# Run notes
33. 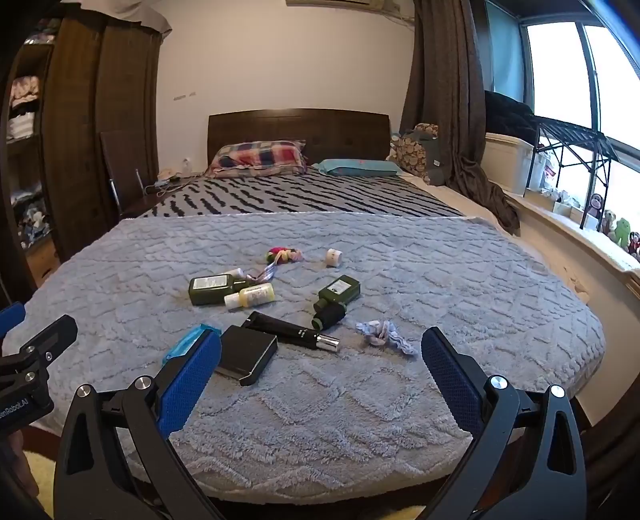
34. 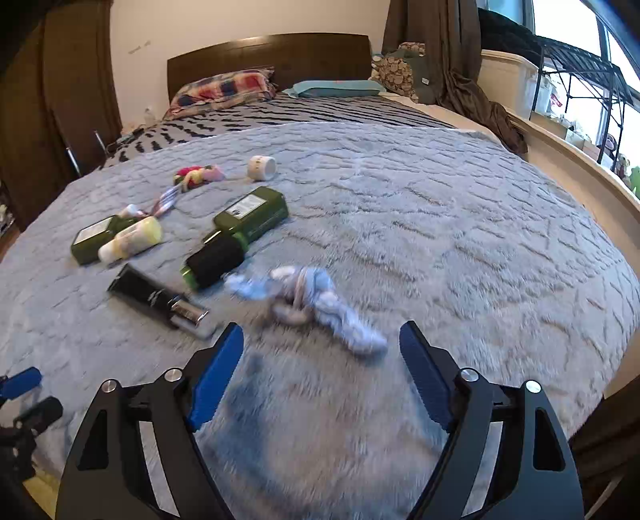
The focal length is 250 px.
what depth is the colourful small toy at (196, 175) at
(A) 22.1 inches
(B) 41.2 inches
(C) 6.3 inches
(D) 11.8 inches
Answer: (D)
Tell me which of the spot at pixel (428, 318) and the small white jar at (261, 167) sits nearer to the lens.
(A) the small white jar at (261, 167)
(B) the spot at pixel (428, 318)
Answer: (B)
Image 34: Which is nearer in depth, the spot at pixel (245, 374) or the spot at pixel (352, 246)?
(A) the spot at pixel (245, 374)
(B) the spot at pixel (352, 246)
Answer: (A)
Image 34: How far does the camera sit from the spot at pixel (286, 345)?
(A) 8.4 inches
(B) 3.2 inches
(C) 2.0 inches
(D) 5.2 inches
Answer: (D)
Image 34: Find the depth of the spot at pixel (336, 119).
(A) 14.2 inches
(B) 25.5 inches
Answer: (B)
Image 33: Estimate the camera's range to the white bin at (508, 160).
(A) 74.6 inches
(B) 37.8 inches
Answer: (B)
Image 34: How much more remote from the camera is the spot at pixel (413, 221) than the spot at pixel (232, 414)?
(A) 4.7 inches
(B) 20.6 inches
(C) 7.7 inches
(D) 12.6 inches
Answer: (A)
